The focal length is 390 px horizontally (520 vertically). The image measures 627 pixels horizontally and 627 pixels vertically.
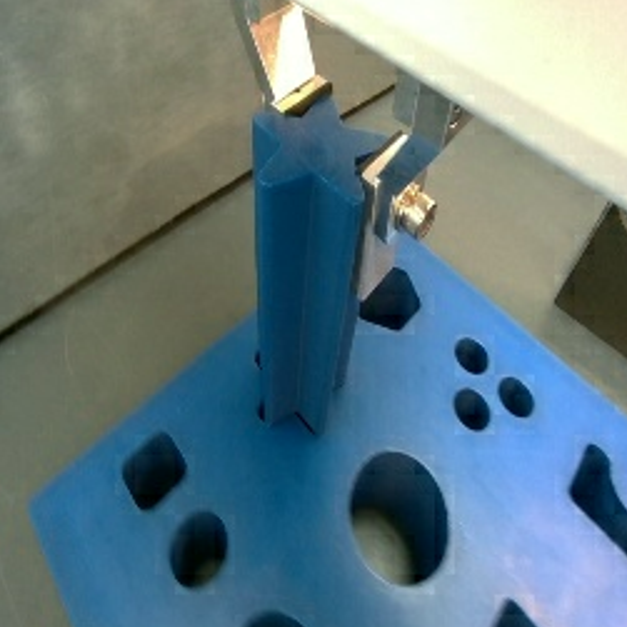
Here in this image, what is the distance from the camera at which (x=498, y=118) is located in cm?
7.2

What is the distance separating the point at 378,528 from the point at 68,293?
24.0cm

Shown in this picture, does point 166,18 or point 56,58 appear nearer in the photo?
point 56,58

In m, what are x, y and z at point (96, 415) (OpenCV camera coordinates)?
(-0.129, 0.046, 0.229)

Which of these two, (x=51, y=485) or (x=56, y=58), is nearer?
(x=51, y=485)

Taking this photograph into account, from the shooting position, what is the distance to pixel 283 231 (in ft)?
0.396

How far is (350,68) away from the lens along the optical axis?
0.425 m

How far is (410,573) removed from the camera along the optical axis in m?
0.197

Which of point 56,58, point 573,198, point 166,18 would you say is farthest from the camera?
point 573,198

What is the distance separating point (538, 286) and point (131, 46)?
13.87 inches

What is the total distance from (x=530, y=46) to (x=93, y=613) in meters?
0.178

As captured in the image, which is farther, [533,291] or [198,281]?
[533,291]

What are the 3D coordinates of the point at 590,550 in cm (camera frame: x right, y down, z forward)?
(11.7, 7.5, 16.5)

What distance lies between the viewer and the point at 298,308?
144 mm

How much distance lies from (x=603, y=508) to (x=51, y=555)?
24.2 cm

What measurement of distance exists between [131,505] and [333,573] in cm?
8.4

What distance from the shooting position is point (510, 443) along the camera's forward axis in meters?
0.188

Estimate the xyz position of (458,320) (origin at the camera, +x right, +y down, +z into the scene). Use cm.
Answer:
(8.3, 0.3, 22.5)

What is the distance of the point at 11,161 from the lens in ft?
0.826

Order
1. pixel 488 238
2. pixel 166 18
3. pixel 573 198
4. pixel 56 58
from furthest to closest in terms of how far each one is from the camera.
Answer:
pixel 573 198, pixel 488 238, pixel 166 18, pixel 56 58

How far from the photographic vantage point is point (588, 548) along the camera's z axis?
16.6 centimetres

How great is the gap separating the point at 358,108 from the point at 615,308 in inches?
11.26

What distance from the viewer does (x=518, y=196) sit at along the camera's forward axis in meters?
0.386
